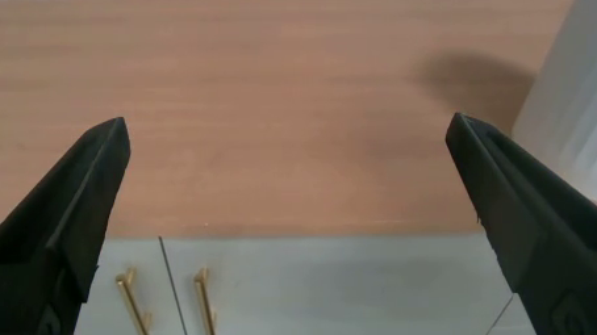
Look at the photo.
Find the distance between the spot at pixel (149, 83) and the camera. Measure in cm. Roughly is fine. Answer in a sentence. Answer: The camera's distance to the spot at pixel (149, 83) comes out to 56 centimeters.
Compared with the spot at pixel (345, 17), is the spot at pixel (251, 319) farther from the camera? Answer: No
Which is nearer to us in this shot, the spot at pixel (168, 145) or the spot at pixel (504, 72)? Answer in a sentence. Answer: Of the spot at pixel (168, 145) and the spot at pixel (504, 72), the lower depth value goes to the spot at pixel (168, 145).
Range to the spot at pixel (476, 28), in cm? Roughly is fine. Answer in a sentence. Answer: Looking through the camera, the spot at pixel (476, 28) is about 75 centimeters away.
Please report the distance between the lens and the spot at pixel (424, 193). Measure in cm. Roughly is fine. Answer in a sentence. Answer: The scene depth at the spot at pixel (424, 193) is 43 centimeters.
